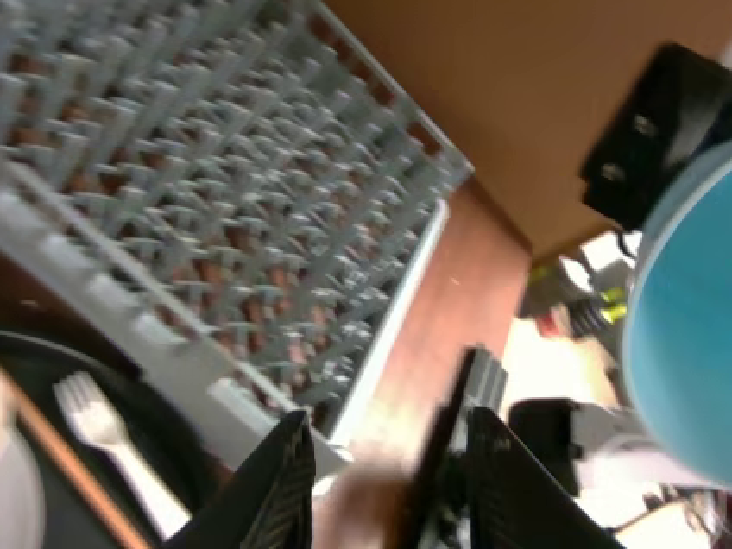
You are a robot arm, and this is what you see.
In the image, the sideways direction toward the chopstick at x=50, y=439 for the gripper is left.
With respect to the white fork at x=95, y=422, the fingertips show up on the right side of the frame.
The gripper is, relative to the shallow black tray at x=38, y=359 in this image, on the right.
